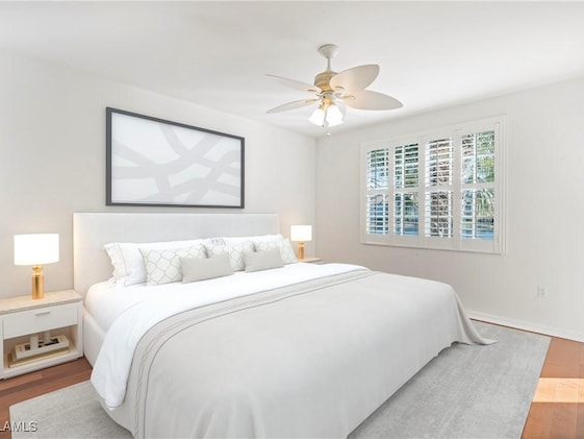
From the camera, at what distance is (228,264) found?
3.12m

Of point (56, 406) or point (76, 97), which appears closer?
point (56, 406)

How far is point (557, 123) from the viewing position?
10.6 feet

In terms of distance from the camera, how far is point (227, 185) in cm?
421

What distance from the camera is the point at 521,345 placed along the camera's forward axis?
297 cm

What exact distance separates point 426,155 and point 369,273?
191 centimetres

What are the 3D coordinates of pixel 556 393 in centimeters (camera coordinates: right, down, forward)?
(181, 119, 218)

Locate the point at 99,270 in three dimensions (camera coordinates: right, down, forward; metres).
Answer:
(-1.81, 0.48, 3.09)

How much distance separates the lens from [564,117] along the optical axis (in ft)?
10.4

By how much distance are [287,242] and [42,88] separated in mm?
2856

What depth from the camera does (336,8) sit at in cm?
209

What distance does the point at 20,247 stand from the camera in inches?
99.6

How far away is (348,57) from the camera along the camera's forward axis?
8.88ft

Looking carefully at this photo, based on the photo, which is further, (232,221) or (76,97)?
(232,221)

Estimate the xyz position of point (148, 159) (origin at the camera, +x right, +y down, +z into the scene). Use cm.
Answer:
(-154, -65, 351)

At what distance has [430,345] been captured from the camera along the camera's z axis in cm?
246

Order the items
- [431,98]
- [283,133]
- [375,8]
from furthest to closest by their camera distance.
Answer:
[283,133], [431,98], [375,8]

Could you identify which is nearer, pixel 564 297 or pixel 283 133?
pixel 564 297

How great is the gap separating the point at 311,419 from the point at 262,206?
3456mm

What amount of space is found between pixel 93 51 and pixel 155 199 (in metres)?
1.46

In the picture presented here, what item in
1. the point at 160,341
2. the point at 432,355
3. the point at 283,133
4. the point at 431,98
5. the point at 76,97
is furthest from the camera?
the point at 283,133

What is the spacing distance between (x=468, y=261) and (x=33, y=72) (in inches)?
189

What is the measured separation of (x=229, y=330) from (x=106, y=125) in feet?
8.55
